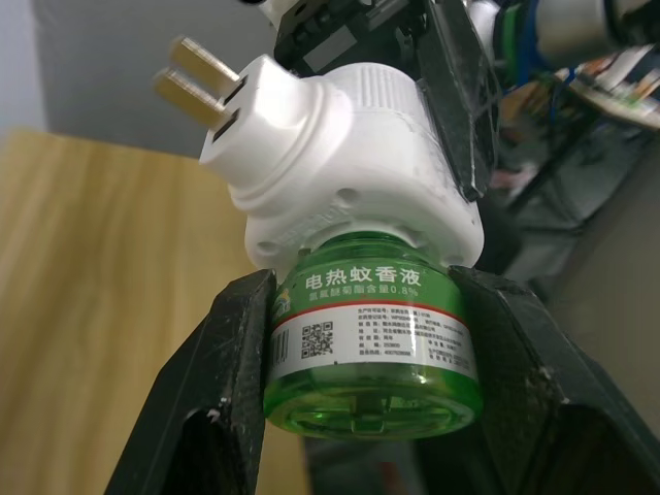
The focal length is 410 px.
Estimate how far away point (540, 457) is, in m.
0.06
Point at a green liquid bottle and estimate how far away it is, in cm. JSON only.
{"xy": [371, 345], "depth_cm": 6.5}
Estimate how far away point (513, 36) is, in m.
0.26
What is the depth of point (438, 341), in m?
0.07
